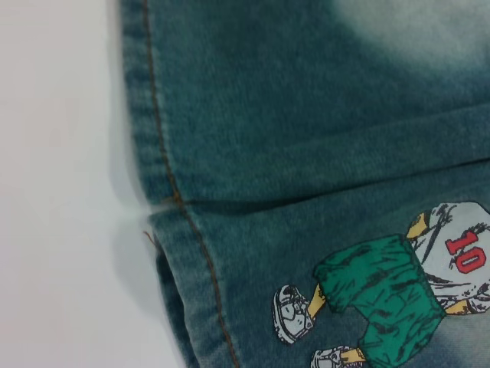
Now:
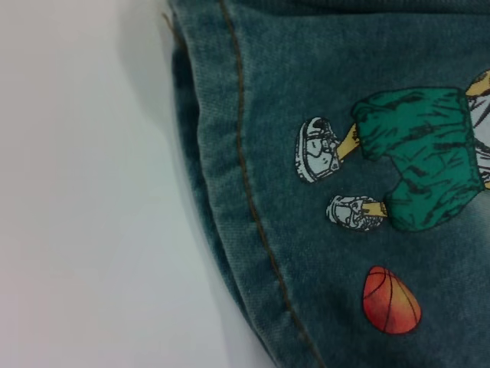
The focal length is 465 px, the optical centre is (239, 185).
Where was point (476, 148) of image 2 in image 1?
[429, 281]
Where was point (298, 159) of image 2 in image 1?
[276, 324]
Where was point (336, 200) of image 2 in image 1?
[317, 355]
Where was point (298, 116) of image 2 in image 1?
[269, 287]
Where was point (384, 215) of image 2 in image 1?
[362, 359]
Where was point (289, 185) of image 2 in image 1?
[272, 349]
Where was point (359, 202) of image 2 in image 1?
[337, 352]
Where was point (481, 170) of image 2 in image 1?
[438, 299]
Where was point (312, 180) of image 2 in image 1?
[292, 341]
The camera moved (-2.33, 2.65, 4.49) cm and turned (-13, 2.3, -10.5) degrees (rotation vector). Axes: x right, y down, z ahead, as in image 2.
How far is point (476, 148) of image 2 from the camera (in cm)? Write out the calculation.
Same point in image 1: (429, 281)
Lens distortion: small
Corrected for the turn = (429, 281) rotated by (13, -2.3, 10.5) degrees = (392, 204)
Disparity in x = 392 − 476 = -84 px
Pixels from centre = 392 − 239 = 153 px
Depth = (focal length × move right − pixels from centre × move ahead) / disparity = (465 × (-2.33) − 153 × 4.49) / (-84) = (-1083.45 − 686.97) / (-84) = -1770.42 / (-84) = 21.1 cm
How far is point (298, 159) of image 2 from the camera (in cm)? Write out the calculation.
Same point in image 1: (276, 324)
Lens distortion: small
Corrected for the turn = (276, 324) rotated by (13, -2.3, 10.5) degrees = (241, 218)
Disparity in y = 218 − 159 = 59 px
Pixels from centre = 218 − 185 = 33 px
Depth = (focal length × move down − pixels from centre × move ahead) / disparity = (465 × 2.65 − 33 × 4.49) / 59 = (1232.25 − 148.17) / 59 = 1084.08 / 59 = 18.4 cm
